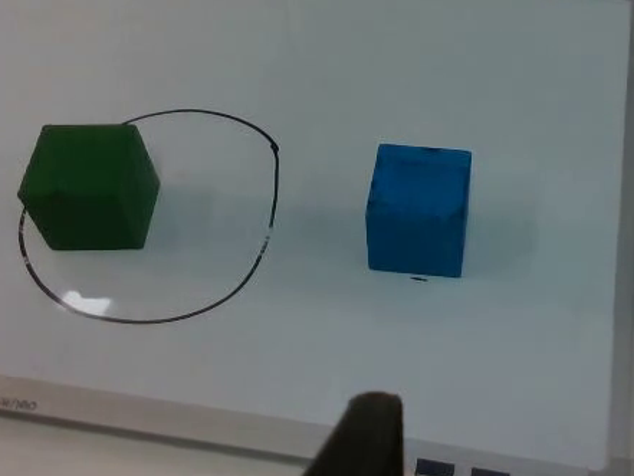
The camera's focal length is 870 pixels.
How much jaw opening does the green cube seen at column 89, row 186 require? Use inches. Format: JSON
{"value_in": 2.9}
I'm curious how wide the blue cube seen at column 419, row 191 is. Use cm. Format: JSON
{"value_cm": 4.9}
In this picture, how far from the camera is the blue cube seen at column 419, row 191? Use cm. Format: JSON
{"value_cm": 43.8}
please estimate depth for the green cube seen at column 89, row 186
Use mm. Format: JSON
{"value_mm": 443}
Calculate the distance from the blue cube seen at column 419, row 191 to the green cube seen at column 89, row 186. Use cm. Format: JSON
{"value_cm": 16.5}
